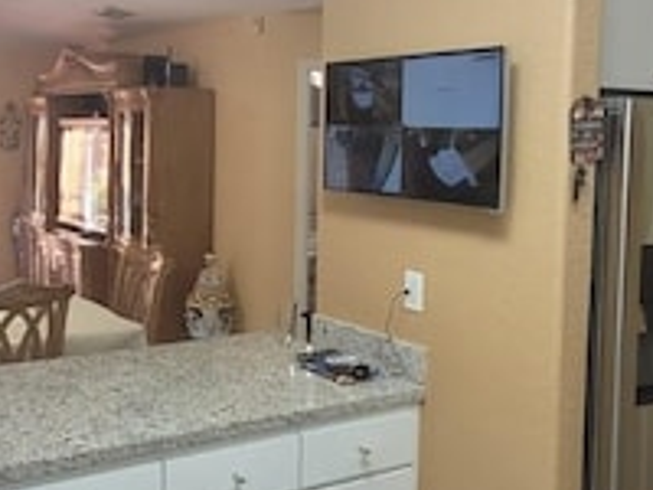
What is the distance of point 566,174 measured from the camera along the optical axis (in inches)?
81.4

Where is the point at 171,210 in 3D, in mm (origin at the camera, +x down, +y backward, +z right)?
(-218, -5301, -1007)

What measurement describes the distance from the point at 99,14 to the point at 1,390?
12.1ft

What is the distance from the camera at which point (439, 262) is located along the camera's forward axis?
2371mm

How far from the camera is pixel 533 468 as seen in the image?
219 cm

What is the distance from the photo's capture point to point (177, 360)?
8.20ft

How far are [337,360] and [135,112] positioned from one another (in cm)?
321

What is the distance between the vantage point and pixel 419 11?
2323 millimetres

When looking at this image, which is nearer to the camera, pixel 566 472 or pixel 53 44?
pixel 566 472

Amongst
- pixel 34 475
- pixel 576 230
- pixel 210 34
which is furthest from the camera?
pixel 210 34

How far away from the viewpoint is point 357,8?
251 centimetres

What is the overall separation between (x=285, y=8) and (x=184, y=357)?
8.82ft

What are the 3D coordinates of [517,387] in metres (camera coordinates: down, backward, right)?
(0.33, -2.20, 0.43)

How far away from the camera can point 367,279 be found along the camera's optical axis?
103 inches

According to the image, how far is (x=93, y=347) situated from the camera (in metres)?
3.36

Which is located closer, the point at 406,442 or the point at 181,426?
the point at 181,426

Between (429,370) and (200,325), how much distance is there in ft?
10.2

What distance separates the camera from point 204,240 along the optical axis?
18.0ft

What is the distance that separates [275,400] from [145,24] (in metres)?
4.11

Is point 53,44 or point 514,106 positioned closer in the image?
point 514,106

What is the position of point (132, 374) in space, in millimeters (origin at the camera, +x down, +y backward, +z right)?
(358, -2348, -554)

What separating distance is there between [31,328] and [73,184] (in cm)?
336

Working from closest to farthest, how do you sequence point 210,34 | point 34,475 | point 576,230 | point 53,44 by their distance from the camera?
point 34,475 → point 576,230 → point 210,34 → point 53,44
